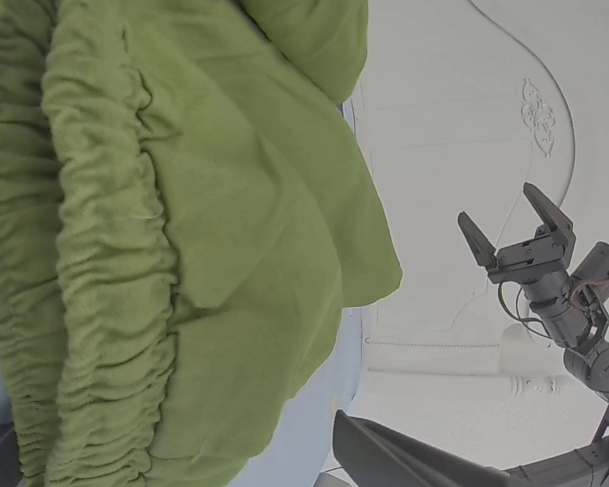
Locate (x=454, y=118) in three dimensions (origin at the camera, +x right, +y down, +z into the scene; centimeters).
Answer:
(44.2, -34.8, 94.9)

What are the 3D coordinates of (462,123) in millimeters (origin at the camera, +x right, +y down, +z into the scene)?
(462, -331, 941)

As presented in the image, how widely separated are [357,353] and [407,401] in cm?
21.7

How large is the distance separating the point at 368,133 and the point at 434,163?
208mm

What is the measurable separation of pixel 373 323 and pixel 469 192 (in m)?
0.432

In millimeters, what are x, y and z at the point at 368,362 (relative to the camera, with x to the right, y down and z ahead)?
(189, 321, 927)

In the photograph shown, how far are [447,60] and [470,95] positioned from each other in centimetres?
13.2

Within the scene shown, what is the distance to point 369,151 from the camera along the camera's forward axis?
999 millimetres

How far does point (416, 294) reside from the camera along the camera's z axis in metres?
0.922

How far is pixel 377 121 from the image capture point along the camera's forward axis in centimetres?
100.9

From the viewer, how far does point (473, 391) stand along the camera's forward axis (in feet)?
2.740

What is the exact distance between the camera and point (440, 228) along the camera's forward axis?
926mm

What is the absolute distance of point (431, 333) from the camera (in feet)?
2.947

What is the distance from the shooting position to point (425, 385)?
0.866m

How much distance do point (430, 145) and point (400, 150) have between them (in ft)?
0.288

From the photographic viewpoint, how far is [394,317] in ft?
3.042

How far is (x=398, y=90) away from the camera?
100.2 cm
